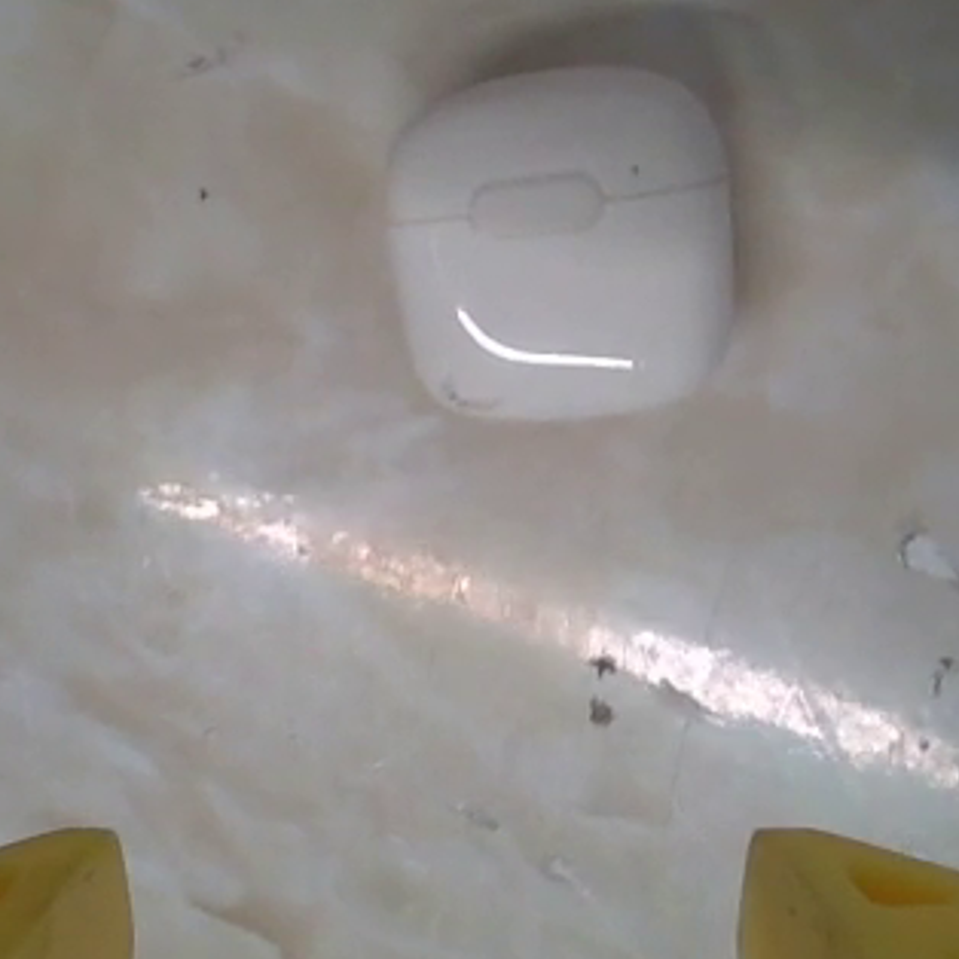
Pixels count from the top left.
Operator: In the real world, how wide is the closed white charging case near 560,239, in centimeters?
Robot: Roughly 4.3 cm.
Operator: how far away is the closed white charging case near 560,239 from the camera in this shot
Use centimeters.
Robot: Roughly 14.9 cm.
